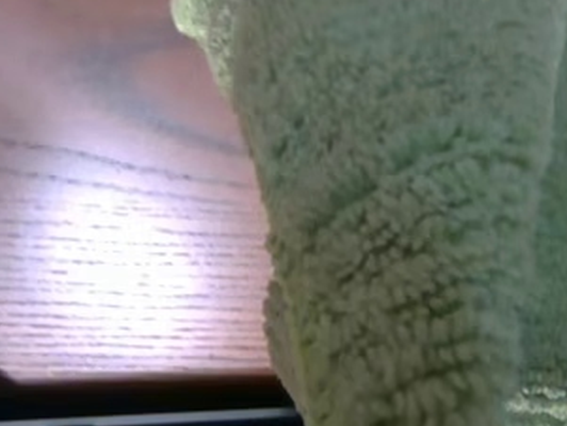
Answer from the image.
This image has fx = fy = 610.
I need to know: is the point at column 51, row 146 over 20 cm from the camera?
yes
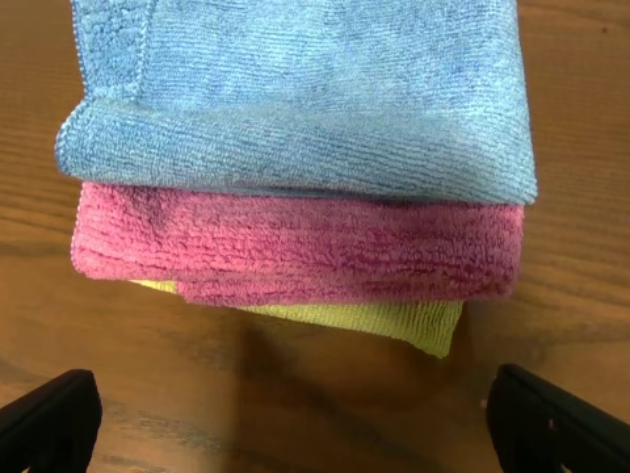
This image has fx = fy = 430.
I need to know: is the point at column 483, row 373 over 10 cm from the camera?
yes
